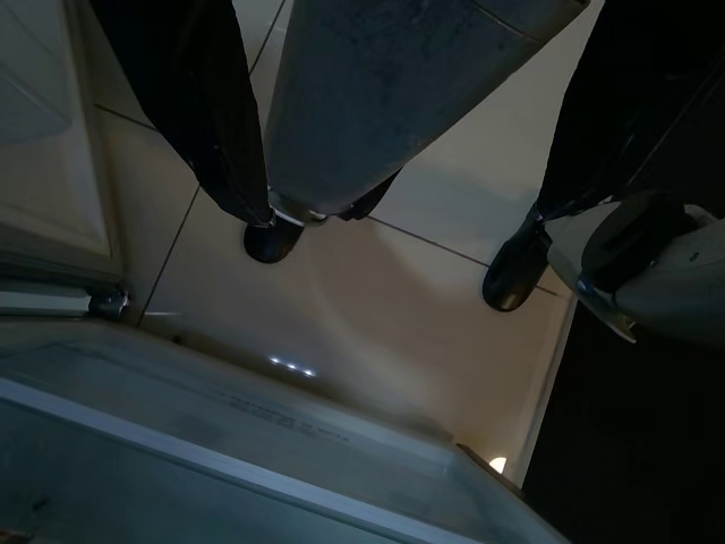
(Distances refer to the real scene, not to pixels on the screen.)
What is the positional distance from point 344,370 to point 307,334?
69mm

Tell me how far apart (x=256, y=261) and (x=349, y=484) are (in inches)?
13.51

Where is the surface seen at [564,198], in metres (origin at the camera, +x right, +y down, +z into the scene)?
(0.043, -0.019, 0.097)

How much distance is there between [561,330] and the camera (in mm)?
648

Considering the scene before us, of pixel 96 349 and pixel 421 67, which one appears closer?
pixel 421 67

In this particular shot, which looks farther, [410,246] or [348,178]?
[410,246]

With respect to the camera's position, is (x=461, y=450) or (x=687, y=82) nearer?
(x=687, y=82)

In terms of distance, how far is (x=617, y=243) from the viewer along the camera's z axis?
330mm

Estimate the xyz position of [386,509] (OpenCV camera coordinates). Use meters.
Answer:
(0.016, 0.160, 0.318)

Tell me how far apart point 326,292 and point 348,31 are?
19.98 inches

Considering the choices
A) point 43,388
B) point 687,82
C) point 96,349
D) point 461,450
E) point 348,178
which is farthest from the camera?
point 461,450

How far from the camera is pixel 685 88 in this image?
0.07 metres

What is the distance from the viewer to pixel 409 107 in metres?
0.13

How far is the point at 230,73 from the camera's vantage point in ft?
0.25

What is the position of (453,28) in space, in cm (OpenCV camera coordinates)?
(2.1, -6.0, 10.3)

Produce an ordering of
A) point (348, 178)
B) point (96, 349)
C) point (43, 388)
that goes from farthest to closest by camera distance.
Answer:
point (96, 349) → point (43, 388) → point (348, 178)

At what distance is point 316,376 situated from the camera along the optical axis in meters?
0.60

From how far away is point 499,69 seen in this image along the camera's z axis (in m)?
0.12

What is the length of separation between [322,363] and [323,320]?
58 millimetres

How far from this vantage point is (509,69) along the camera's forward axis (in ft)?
0.39

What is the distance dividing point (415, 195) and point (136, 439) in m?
0.46

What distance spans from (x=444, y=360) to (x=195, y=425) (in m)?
0.37

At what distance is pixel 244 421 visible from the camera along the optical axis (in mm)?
413
